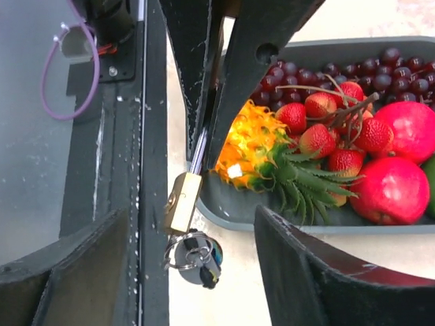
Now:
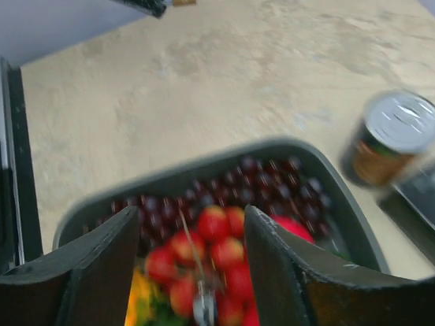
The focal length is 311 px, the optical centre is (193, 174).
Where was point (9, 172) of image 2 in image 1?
[143, 24]
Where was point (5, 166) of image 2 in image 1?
[141, 19]
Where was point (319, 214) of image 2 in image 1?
out of view
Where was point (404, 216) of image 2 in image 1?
out of view
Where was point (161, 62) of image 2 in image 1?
out of view
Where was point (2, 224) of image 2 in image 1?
[133, 64]
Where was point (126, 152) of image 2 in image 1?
hidden
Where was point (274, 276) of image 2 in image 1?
on the gripper
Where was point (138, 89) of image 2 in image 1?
out of view
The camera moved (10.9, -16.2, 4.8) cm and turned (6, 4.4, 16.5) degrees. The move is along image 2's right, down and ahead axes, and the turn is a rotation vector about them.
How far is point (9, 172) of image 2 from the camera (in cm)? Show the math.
Match in image 1: (143, 24)
Lens distortion: small
Without the rotation = (143, 24) rotated by (-6, -4.4, -16.5) degrees = (86, 82)
Parallax in y = 82 - 172 = -90 px
Pixels from centre = 82 - 174 = -92 px
Depth = (focal length * move down - pixels from centre * move ahead) / parallax = (311 * (-16.2) - (-92) * 4.8) / (-90) = (-5038.2 - (-441.6)) / (-90) = -4596.6 / (-90) = 51.1 cm
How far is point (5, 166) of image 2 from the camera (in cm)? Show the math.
Match in image 1: (141, 19)
Lens distortion: small
Without the rotation = (141, 19) rotated by (-6, -4.4, -16.5) degrees = (82, 78)
Parallax in y = 78 - 166 = -88 px
Pixels from centre = 78 - 174 = -96 px
Depth = (focal length * move down - pixels from centre * move ahead) / parallax = (311 * (-16.2) - (-96) * 4.8) / (-88) = (-5038.2 - (-460.8)) / (-88) = -4577.4 / (-88) = 52.0 cm
